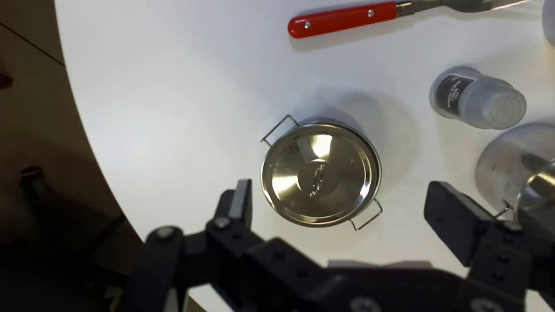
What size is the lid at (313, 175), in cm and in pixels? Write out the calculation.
Physical size ~ 10.5 cm
Edge pixels: (261, 175), (380, 175)
Apparent size = 380 - 261 = 119 px
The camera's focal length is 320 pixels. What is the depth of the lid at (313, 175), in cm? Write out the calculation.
Distance from the camera = focal length * physical size / apparent size = 320 * 10.5 / 119 = 28.2 cm
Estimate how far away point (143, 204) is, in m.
0.355
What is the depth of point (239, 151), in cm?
31.9
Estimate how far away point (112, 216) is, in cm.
132.7
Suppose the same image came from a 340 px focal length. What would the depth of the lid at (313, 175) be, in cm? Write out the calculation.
Distance from the camera = focal length * physical size / apparent size = 340 * 10.5 / 119 = 30.0 cm
